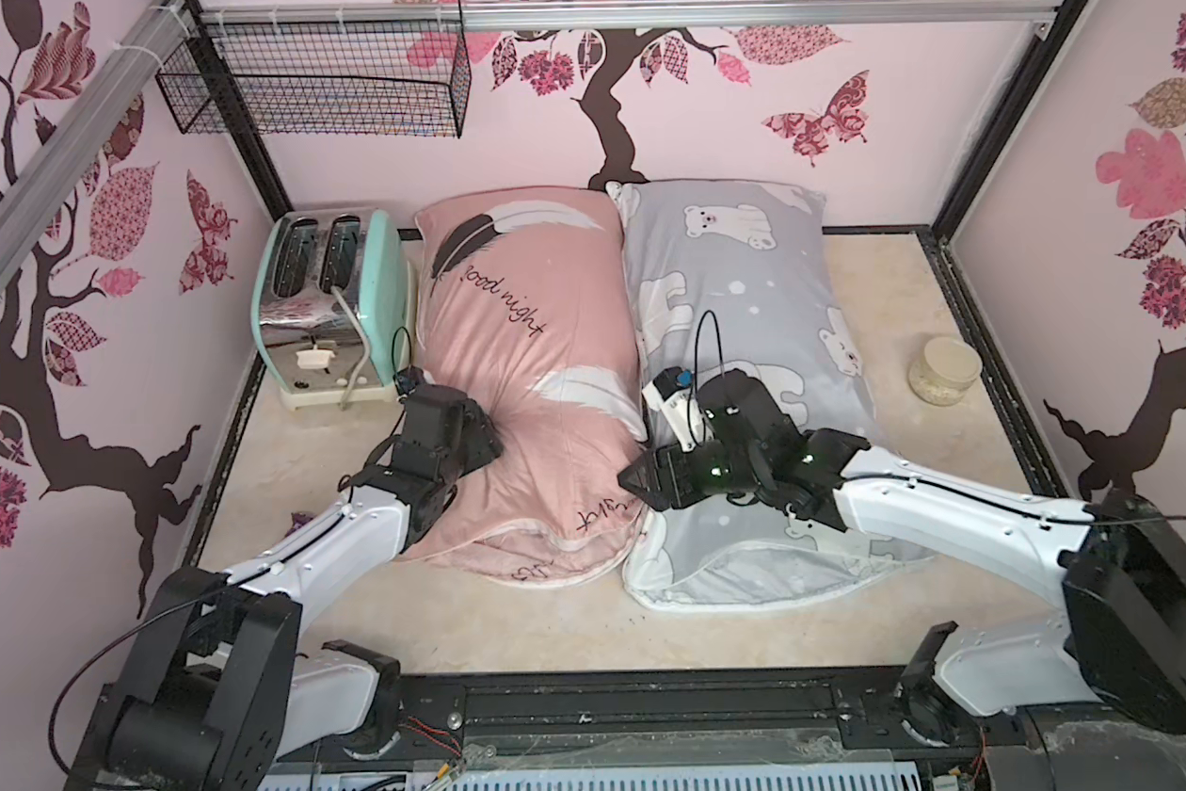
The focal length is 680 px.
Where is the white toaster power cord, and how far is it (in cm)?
(359, 370), 94.0 cm
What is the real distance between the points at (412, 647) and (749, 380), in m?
0.514
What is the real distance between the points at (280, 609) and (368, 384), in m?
0.551
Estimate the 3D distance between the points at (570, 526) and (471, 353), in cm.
26.6
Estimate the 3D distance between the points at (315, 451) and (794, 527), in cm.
66.5
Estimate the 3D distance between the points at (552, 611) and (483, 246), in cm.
51.0
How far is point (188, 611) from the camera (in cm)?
43.4
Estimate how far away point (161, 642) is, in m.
0.430
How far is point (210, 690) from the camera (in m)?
0.439
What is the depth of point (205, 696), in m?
0.433
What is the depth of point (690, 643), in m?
0.805
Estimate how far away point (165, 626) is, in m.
0.434
